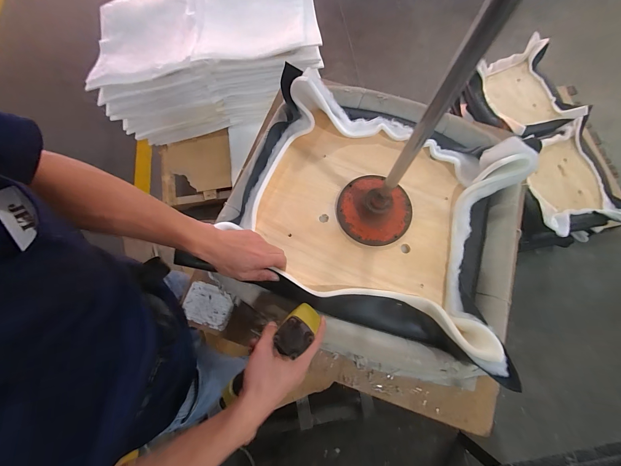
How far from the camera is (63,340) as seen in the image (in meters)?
0.228

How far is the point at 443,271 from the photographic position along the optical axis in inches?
20.45

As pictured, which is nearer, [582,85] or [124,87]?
[124,87]

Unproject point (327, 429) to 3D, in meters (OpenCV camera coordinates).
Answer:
(0.108, 1.211, 1.670)

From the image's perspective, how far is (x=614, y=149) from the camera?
1.707 m

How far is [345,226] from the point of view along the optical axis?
53.2 centimetres

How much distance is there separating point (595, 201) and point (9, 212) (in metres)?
1.912

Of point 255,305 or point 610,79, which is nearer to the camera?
point 255,305

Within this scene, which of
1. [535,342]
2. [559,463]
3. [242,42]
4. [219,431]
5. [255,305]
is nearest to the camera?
[219,431]

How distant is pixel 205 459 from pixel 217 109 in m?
1.600

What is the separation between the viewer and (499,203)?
0.548 meters

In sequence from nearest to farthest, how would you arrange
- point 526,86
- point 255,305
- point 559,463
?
1. point 255,305
2. point 559,463
3. point 526,86

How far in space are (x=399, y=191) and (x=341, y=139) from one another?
0.172 meters

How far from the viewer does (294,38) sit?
49.72 inches

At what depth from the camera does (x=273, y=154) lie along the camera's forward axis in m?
0.559

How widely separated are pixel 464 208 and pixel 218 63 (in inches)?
49.43

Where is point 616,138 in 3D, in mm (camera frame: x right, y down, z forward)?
(1926, -594, 1703)

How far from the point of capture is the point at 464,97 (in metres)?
1.406

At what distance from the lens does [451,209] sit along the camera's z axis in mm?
558

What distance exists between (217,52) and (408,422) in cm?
221.5

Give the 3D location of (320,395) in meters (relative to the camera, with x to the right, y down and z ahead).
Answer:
(0.054, 0.889, 1.480)

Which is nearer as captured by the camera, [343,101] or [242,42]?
[343,101]

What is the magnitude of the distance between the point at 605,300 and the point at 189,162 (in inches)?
104.35
